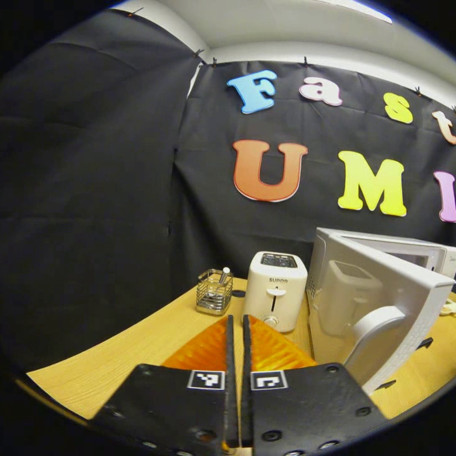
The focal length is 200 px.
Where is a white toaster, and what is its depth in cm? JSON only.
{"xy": [276, 285], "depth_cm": 35.8}
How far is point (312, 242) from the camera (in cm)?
76.3
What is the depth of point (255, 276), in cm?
37.4
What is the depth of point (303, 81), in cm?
74.0
